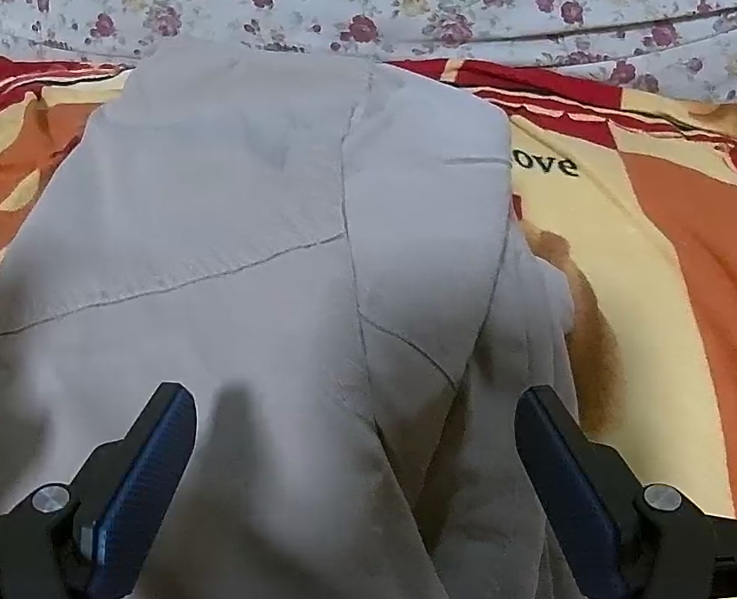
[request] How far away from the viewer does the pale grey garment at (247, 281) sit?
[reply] The pale grey garment at (247, 281) sits about 154 millimetres away.
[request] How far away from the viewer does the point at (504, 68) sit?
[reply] The point at (504, 68) sits about 385 millimetres away.
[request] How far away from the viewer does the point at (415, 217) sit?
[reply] The point at (415, 217) sits about 157 millimetres away.
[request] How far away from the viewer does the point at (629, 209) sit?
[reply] The point at (629, 209) sits about 275 millimetres away.
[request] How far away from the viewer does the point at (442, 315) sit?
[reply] The point at (442, 315) sits about 142 millimetres away.
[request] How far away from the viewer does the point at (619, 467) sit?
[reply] The point at (619, 467) sits about 84 millimetres away.
